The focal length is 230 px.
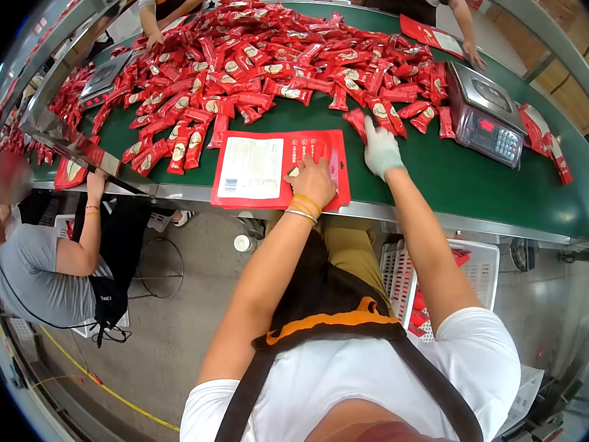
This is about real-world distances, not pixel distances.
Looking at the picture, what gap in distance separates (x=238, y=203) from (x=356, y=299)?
0.343 m

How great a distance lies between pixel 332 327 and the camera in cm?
28.7

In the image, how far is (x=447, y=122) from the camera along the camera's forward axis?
1.701 ft

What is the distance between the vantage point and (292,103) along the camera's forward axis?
0.581 metres

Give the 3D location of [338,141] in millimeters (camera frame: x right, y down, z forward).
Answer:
(106, -198, 529)

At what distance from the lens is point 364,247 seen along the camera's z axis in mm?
597

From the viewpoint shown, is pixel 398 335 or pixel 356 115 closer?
pixel 398 335

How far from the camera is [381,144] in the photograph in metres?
0.455

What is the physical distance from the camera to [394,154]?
0.452 metres

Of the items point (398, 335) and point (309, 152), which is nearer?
point (398, 335)

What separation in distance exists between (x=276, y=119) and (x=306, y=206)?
312 millimetres

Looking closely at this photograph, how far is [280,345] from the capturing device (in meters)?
0.277

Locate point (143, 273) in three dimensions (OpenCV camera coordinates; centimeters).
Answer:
(-95.2, 32.5, 115.5)

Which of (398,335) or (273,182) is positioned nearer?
(398,335)

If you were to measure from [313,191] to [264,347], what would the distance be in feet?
0.927

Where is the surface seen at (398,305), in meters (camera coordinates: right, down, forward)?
(0.405, 0.338, 0.783)

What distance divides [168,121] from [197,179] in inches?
9.19

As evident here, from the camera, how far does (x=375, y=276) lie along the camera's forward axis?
1.818 ft

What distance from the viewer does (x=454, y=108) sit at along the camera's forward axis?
1.680ft

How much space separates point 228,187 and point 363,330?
0.413m

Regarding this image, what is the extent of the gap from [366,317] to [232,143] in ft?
1.606
